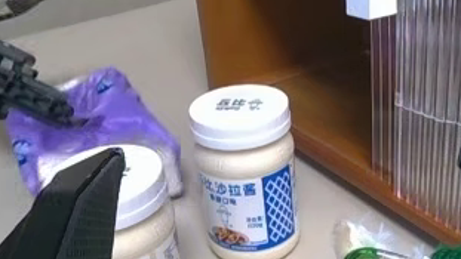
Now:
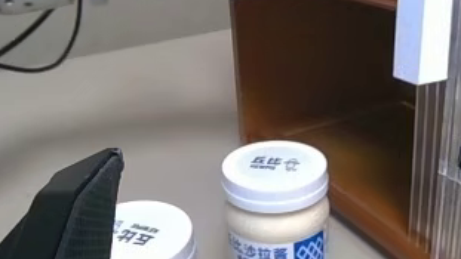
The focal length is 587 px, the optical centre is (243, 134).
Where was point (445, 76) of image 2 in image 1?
[395, 10]
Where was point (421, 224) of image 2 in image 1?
[383, 157]
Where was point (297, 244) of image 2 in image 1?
[264, 179]
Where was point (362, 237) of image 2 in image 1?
[330, 177]
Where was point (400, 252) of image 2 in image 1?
[366, 185]
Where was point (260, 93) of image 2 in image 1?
[226, 49]
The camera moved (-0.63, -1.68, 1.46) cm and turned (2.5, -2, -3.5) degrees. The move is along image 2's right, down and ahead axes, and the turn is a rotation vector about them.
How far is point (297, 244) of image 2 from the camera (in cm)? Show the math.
Match in image 1: (264, 179)
Lens distortion: small
With the camera's turn undone = (264, 179) rotated by (-2.5, 2, 3.5) degrees = (281, 207)
Disparity in y = 207 - 244 = -37 px
Pixels from centre = 207 - 134 = 73 px
Depth = (focal length · move down - pixels from centre · move ahead) / disparity = (587 · (-1.68) - 73 · 1.46) / (-37) = (-986.16 - 106.58) / (-37) = -1092.74 / (-37) = 29.5 cm
